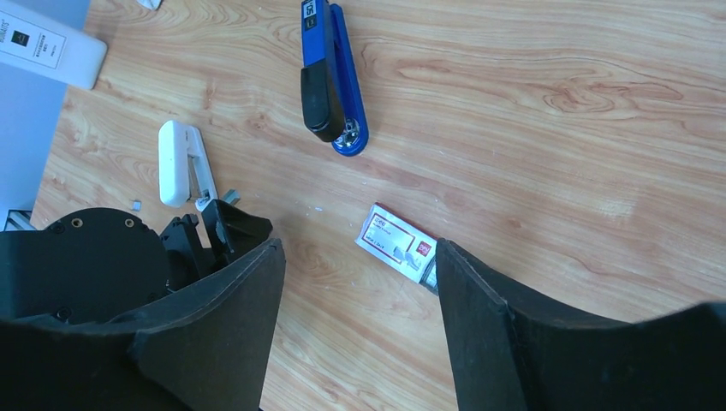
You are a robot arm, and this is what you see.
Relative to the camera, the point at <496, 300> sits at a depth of 0.084 m.
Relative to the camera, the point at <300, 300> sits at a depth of 0.359 m.
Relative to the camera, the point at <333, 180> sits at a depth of 0.353 m.
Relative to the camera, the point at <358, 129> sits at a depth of 0.335 m.
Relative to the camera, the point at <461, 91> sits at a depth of 0.305 m.
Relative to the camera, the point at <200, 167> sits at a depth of 0.419 m.
